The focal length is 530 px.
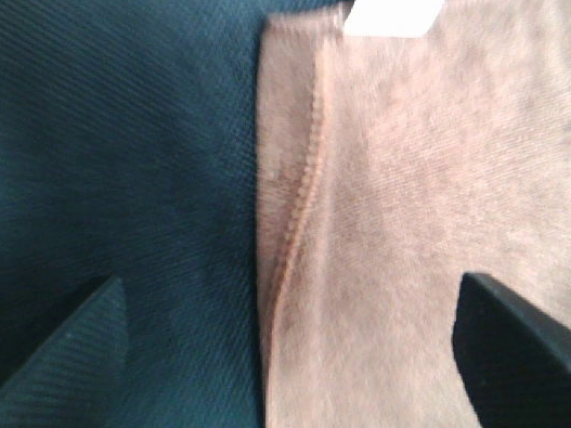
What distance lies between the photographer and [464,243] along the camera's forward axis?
0.175m

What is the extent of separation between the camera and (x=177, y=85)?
0.465ft

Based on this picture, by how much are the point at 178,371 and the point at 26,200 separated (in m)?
0.057

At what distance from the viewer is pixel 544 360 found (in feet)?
0.285

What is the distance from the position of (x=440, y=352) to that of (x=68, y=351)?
11.8 centimetres

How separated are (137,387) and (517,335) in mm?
93

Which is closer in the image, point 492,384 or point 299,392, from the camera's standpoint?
point 492,384

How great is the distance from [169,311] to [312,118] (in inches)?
2.60

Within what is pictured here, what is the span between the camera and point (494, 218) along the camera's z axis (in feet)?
0.590

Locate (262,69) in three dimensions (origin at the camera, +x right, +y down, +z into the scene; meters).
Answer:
(-0.006, -0.041, 0.149)

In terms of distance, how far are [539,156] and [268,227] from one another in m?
0.103

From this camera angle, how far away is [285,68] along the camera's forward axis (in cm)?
15.0

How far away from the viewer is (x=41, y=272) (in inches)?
5.18

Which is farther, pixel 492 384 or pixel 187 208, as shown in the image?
pixel 187 208

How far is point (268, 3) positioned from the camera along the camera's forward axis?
15.0cm

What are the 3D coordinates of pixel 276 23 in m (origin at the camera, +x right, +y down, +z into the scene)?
(-0.003, -0.055, 0.150)

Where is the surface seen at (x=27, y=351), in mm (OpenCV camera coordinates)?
(-40, 21, 86)

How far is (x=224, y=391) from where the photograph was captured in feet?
0.488

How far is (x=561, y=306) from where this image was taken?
0.627ft
